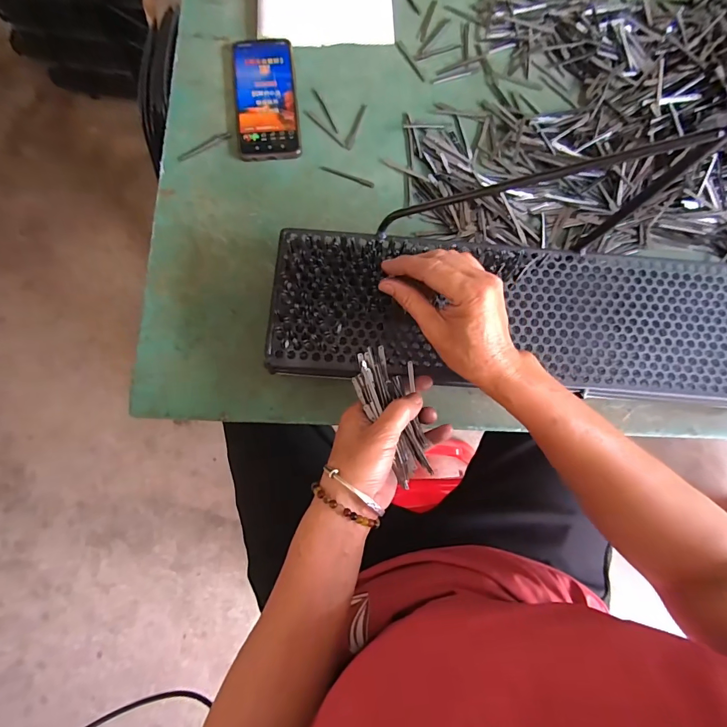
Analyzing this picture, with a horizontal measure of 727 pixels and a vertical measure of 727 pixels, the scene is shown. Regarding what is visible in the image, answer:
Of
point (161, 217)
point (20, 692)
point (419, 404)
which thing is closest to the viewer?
point (419, 404)

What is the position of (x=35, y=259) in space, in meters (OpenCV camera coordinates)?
(-0.925, -0.292, 1.091)

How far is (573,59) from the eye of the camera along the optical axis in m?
0.511

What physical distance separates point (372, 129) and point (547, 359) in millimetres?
356

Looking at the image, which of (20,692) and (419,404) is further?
(20,692)

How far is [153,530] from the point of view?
3.346 feet

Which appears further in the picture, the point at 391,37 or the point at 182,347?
the point at 391,37

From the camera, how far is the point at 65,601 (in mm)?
1009

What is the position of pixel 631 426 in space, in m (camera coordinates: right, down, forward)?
(0.303, 0.071, 0.438)

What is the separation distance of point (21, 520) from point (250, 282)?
1.036m

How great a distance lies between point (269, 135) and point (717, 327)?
1.766 feet

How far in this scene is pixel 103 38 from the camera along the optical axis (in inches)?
38.50

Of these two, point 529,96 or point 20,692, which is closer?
point 529,96

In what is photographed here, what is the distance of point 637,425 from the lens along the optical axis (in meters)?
0.438

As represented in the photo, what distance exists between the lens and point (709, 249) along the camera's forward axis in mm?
474

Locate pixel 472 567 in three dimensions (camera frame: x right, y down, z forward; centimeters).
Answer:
(10.1, 18.9, 35.9)

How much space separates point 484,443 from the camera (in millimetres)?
545

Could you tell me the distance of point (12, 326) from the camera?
1027 mm

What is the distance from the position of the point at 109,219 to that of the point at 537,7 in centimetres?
102.4

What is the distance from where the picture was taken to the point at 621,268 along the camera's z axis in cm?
39.8

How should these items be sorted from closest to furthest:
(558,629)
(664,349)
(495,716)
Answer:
(495,716), (558,629), (664,349)

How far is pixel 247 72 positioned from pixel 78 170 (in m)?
0.949

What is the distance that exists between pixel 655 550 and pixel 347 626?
25.6cm
